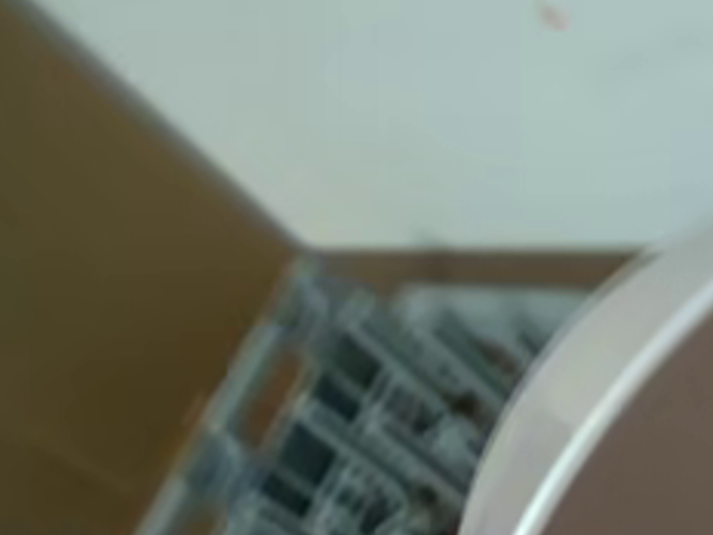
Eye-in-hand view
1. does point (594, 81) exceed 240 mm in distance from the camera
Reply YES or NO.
YES
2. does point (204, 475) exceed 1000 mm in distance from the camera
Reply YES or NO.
NO
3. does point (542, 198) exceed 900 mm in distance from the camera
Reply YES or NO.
NO
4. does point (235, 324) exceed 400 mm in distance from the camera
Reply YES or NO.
YES
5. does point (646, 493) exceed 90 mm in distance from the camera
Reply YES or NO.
YES
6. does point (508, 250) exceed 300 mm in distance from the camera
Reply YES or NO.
YES
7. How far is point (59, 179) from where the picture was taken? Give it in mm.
646 mm or so.
